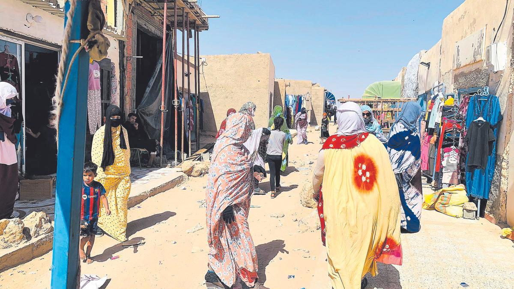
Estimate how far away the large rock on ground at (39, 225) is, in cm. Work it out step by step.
Edge pixels: (23, 231), (51, 221)
Physical size ≈ 31.9 cm
Size in pixels = √((51 - 23)² + (231 - 221)²) = 30 px
Focal length ≈ 330 px
Distance from the camera = focal length × physical size / size in pixels = 330 × 31.9 / 30 = 350.9 cm
